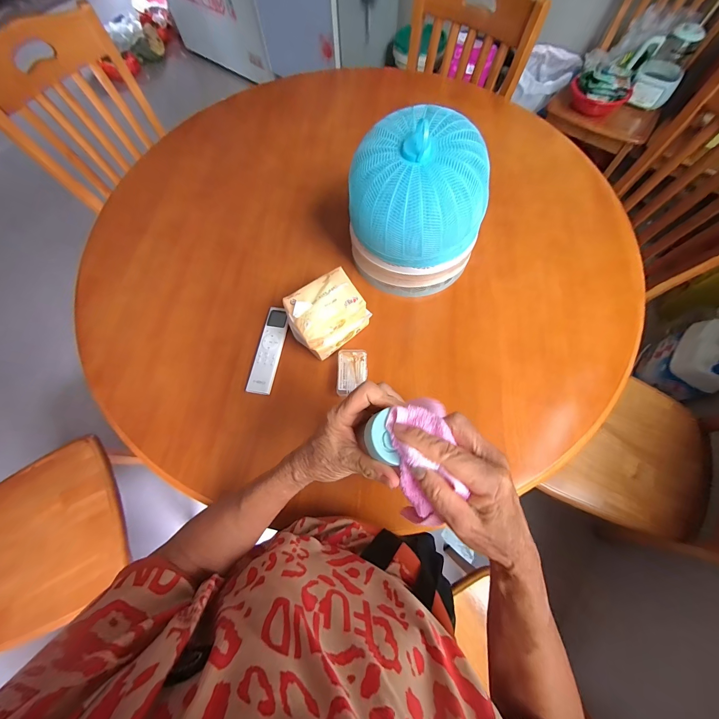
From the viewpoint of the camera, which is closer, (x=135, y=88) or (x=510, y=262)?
(x=510, y=262)

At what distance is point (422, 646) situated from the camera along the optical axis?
0.25 metres

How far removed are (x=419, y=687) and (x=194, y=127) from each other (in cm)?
118.9

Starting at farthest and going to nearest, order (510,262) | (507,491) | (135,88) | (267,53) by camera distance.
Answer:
(267,53), (135,88), (510,262), (507,491)

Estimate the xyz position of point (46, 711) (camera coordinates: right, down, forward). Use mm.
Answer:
(-165, 186, 162)

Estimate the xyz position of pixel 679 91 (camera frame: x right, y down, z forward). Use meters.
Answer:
(1.238, -1.037, 1.191)

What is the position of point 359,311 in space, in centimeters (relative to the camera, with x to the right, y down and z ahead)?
(0.0, -8.4, 53.5)

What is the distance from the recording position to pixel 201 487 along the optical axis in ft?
1.72

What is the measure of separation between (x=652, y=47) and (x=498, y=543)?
1914mm

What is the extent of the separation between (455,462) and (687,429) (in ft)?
3.17

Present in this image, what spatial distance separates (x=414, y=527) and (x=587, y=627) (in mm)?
1229

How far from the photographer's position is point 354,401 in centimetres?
27.4

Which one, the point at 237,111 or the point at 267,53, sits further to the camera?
the point at 267,53

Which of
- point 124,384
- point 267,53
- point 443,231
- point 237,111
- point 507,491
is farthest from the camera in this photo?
point 267,53

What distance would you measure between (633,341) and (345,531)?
0.61 meters

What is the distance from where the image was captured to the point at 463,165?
1.497ft

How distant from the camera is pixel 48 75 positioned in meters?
0.85

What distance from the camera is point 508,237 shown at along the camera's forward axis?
67.4 centimetres

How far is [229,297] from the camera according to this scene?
0.65 metres

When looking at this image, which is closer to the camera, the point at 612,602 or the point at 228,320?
the point at 228,320

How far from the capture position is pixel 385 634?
24.7 centimetres

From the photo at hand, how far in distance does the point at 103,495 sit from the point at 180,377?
1.666 ft

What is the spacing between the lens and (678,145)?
2.574 ft
